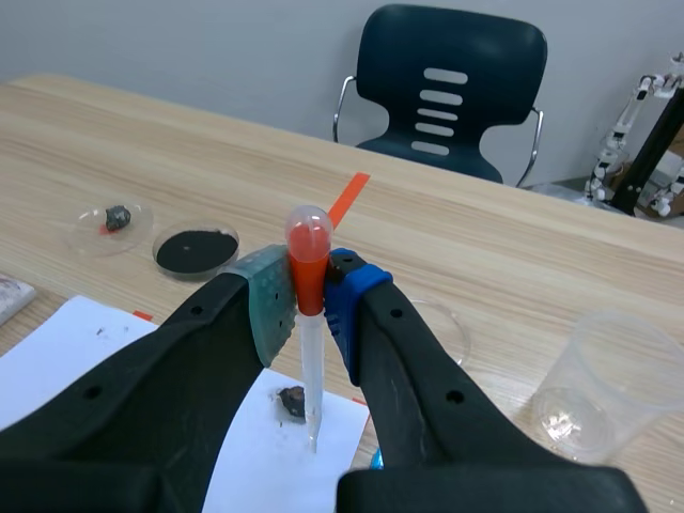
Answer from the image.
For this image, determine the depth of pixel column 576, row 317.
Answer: approx. 0.415 meters
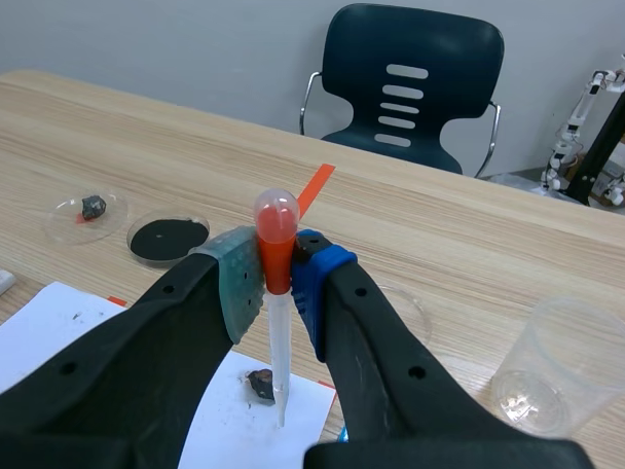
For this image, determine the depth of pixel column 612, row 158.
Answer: approx. 1.748 meters
